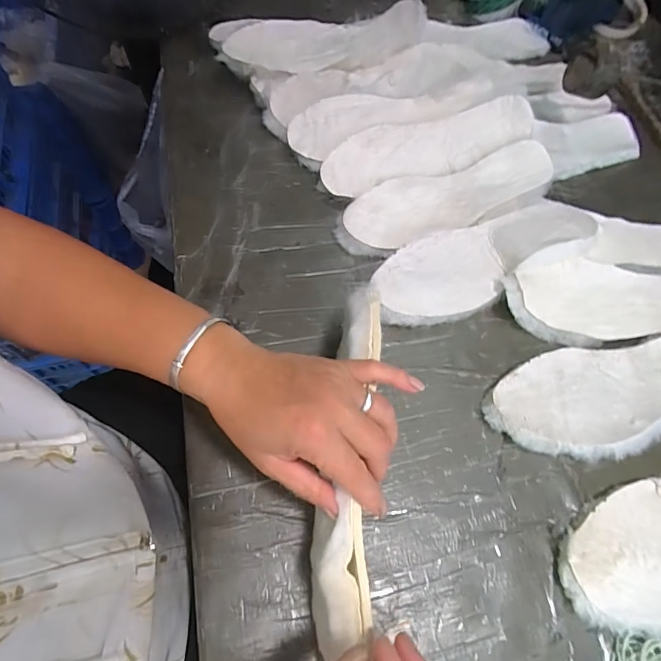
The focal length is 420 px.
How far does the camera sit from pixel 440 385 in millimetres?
403

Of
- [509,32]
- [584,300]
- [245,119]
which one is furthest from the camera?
[509,32]

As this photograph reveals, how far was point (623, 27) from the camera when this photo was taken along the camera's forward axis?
701 millimetres

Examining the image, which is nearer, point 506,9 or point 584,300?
point 584,300

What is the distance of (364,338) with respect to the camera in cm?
31.2

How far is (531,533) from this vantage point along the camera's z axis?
347mm

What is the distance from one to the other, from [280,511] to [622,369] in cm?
34.8

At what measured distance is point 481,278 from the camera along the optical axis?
44.3 cm

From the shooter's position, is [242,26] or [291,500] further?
[242,26]

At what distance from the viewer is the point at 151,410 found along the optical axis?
0.447 meters

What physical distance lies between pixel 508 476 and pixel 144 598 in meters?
0.291

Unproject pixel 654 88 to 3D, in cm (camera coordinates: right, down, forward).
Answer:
(47.4, -35.4, 61.7)

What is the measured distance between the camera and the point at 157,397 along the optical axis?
44.7cm

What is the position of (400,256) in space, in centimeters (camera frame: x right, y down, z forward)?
(7.3, -7.7, 44.0)

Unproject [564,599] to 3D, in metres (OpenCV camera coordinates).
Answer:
(0.180, 0.207, 0.325)

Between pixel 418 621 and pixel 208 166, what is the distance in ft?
1.611

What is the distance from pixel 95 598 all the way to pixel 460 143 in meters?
0.540

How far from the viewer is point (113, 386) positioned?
0.441 metres

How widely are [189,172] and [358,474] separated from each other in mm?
399

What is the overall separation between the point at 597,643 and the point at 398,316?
0.972 ft

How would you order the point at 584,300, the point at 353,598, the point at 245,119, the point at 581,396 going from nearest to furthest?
1. the point at 353,598
2. the point at 581,396
3. the point at 584,300
4. the point at 245,119

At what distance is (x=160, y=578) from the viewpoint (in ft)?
1.048

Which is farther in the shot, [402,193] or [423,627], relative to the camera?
[402,193]
